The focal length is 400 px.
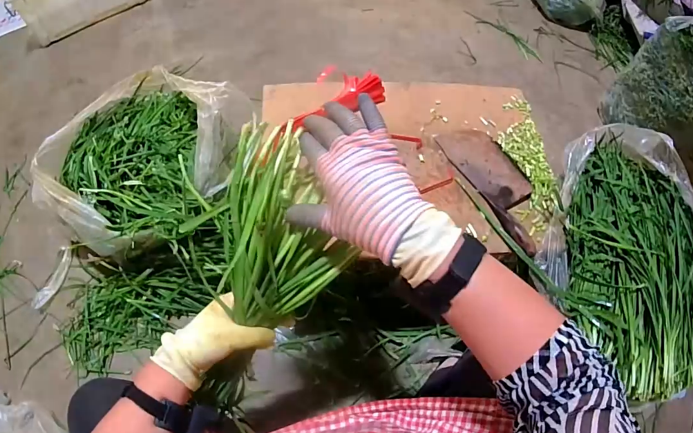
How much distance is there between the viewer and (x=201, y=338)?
0.420m

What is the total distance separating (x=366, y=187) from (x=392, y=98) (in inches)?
19.89

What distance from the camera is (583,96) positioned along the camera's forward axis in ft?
4.589

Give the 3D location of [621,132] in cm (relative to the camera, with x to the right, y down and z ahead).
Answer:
(64.9, -19.9, 74.8)

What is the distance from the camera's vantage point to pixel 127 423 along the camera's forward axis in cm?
34.9

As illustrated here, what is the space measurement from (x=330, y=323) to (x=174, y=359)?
54.0cm

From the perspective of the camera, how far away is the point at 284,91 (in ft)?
2.604

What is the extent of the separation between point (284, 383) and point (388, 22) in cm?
132.7

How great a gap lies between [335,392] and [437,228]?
660 millimetres

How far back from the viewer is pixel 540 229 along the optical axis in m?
0.703

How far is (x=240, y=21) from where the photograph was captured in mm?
1395

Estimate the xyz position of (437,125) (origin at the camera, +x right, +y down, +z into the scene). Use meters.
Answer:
(0.190, -0.187, 0.789)

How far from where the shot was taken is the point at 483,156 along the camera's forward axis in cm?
74.9

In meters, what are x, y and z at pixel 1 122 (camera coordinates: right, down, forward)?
(-1.374, -0.412, 1.118)

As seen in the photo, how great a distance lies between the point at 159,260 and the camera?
0.848 metres

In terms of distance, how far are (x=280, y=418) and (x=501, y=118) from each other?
2.770 ft

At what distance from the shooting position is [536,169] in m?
0.752
